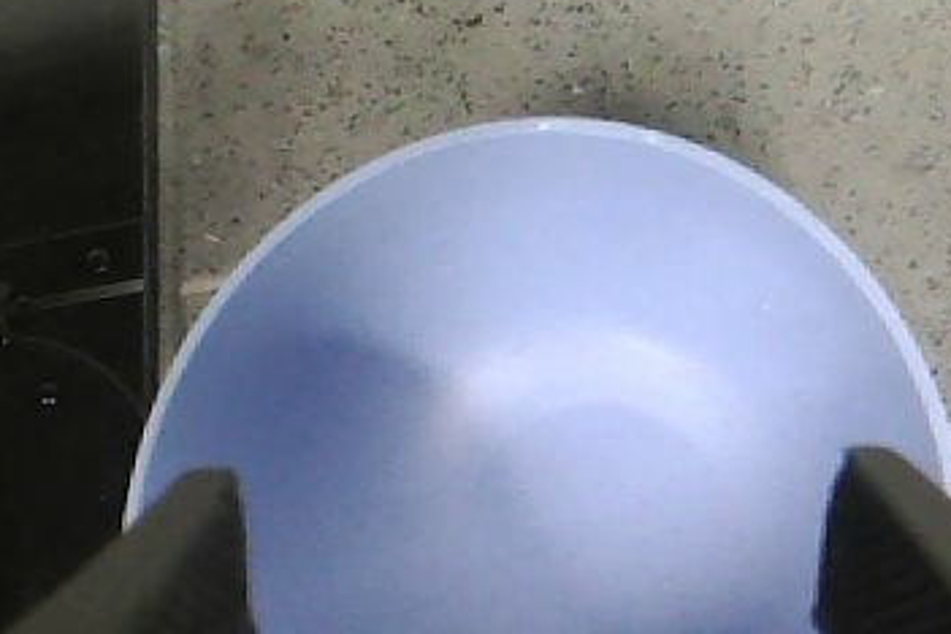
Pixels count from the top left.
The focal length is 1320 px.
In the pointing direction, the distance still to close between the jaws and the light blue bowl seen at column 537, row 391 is 0.17 meters.
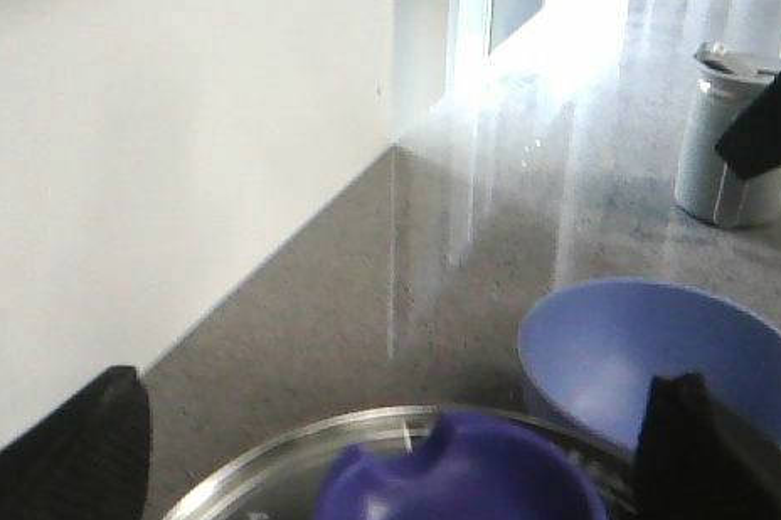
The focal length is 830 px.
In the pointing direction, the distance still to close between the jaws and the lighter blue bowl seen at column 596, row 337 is 0.32 meters.
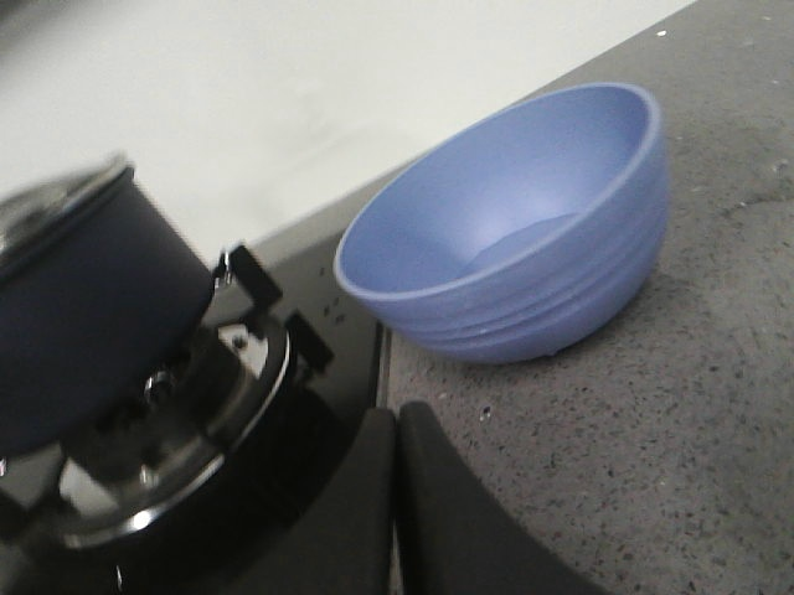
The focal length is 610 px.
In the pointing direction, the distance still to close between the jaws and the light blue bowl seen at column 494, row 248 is 0.22 meters.
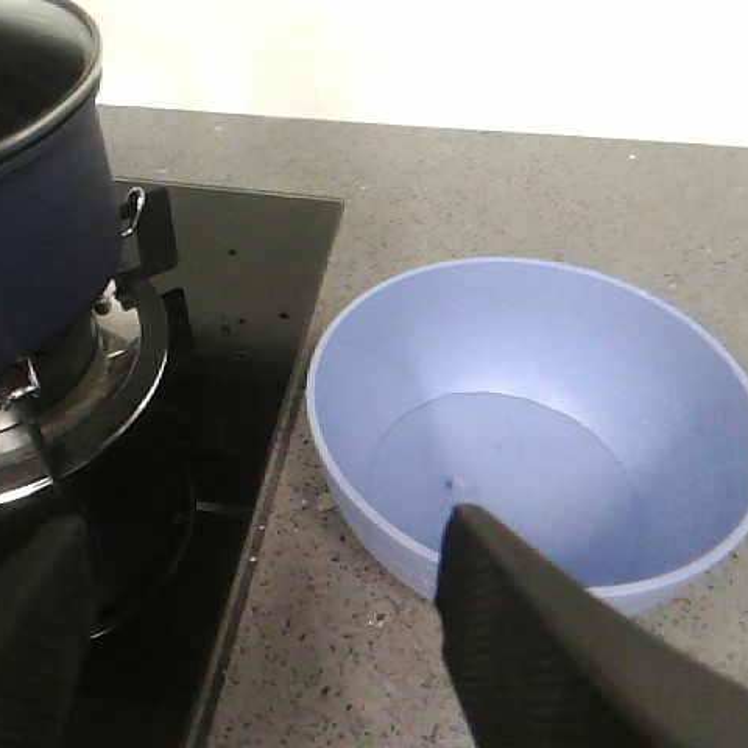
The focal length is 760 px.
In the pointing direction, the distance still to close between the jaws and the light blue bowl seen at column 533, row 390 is 0.21 meters.
